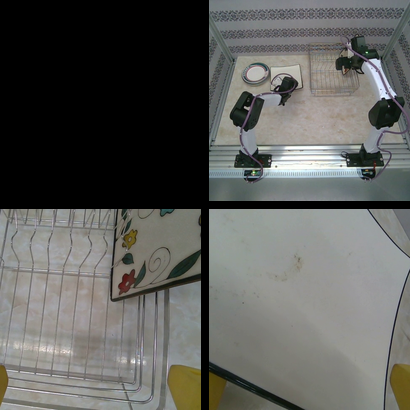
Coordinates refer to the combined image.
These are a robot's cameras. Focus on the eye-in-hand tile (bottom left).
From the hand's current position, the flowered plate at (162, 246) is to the right.
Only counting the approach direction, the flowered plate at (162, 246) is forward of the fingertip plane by 16 centimetres.
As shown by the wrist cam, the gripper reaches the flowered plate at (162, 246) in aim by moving up.
